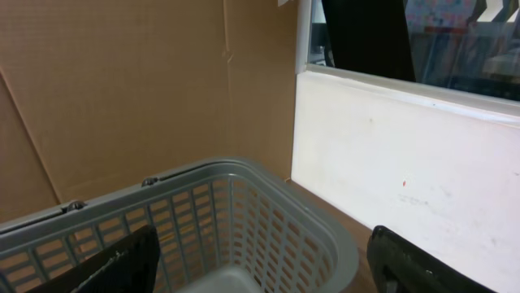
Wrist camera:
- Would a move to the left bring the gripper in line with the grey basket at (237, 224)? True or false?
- true
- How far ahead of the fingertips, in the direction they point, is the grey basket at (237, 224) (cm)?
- I'd say 31.2 cm.
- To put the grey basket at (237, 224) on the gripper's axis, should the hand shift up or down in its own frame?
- The gripper should go down.
